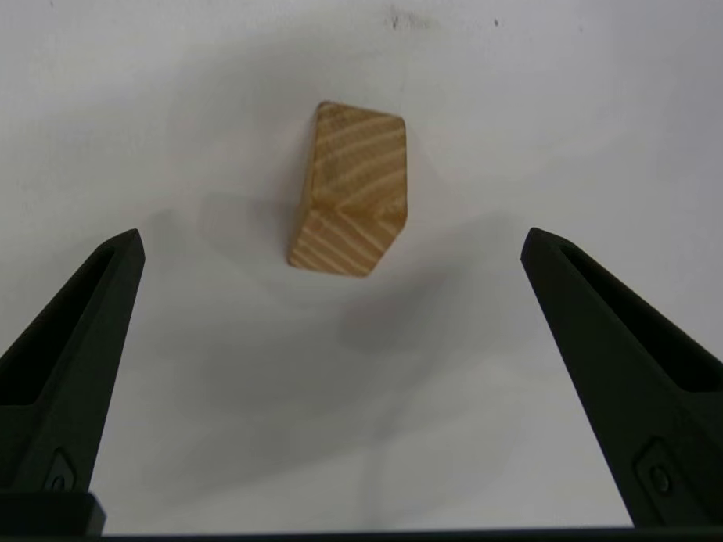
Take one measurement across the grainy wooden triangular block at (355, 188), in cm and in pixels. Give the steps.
Real size: about 4.8 cm
Edge pixels: (338, 275), (372, 110)
Size in pixels = sqrt((372 - 338)^2 + (275 - 110)^2) = 168 px
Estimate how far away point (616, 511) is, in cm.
19.4
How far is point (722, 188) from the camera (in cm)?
15.6
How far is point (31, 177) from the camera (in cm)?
14.2
